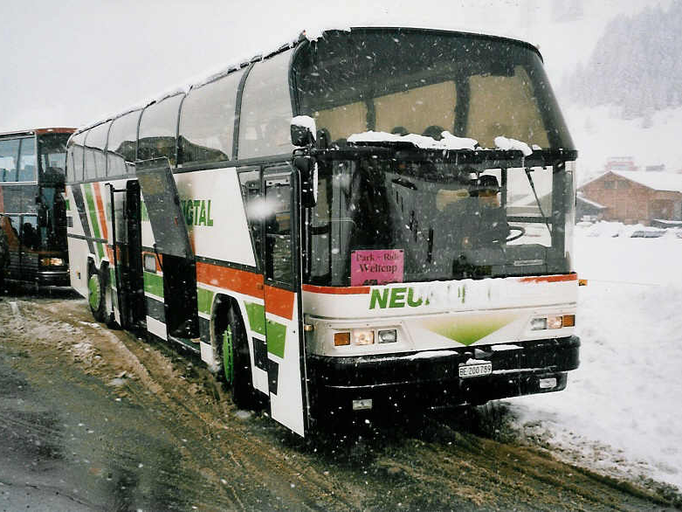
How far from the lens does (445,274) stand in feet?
17.2

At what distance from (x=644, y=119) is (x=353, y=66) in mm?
10380

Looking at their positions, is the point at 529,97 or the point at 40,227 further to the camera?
the point at 40,227

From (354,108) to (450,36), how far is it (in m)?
1.07

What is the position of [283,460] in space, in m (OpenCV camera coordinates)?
(-0.42, 1.50, 5.37)

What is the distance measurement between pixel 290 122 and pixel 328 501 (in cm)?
262

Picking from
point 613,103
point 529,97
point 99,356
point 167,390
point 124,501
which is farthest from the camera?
point 613,103

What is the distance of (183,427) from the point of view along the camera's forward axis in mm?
6196

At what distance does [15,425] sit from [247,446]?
2.25 m

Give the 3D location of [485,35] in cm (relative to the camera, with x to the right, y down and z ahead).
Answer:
(112, -171, 569)

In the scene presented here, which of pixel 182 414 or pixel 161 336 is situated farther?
pixel 161 336

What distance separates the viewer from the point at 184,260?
25.5ft

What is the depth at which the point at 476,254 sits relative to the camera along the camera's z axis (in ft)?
17.5

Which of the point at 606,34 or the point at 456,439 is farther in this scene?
the point at 606,34

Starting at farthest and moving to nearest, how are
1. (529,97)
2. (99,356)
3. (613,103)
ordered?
1. (613,103)
2. (99,356)
3. (529,97)

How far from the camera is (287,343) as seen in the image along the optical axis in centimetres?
532

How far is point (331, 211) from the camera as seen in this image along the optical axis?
16.4ft

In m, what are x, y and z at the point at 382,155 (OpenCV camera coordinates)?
(0.29, -0.69, 5.03)

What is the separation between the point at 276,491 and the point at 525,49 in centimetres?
382

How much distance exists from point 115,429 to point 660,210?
42.0 feet

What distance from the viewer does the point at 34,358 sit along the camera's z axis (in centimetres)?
887

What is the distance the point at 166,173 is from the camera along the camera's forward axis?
25.1 ft

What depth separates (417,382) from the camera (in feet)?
17.1
